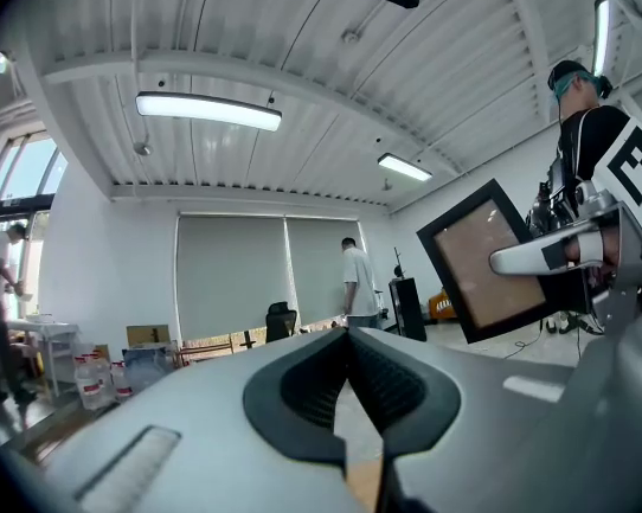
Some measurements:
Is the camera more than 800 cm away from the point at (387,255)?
no
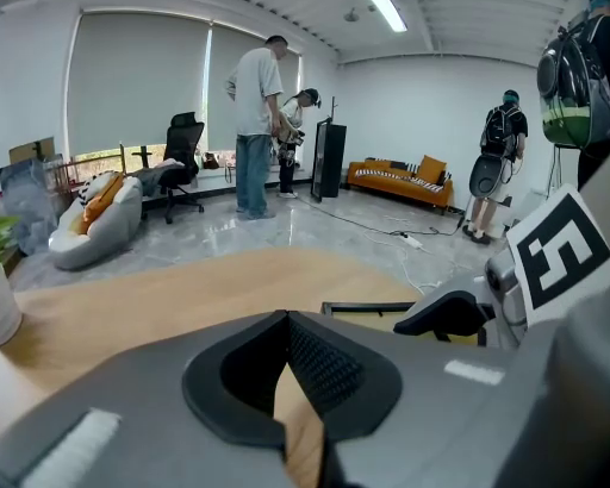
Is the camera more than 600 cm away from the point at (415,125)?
no
